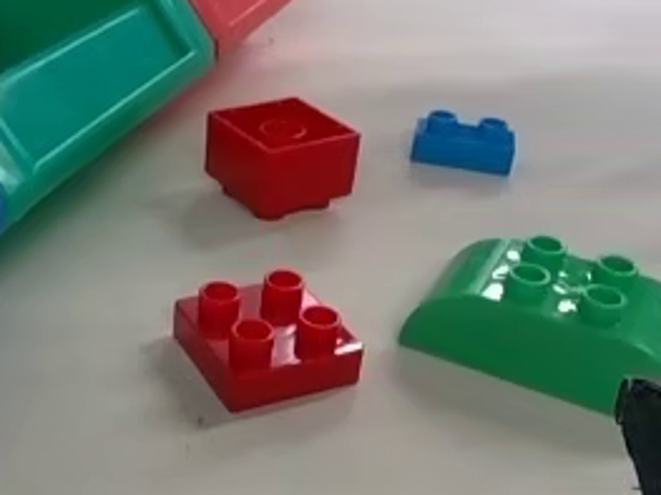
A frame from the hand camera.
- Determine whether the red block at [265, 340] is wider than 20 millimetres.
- yes
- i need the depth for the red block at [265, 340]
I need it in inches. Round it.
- Close to 8 inches.
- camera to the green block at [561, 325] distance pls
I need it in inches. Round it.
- 8 inches.
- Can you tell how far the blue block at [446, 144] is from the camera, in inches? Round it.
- About 12 inches from the camera.
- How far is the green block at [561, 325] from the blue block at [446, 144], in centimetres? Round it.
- Around 12 centimetres, point to point.
